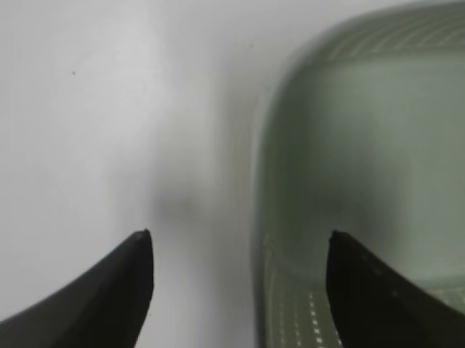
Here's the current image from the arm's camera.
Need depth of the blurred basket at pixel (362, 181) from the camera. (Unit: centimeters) About 18 centimeters.
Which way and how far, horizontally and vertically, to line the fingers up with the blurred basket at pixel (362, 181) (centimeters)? Right: 6 centimeters / up: 0 centimeters.
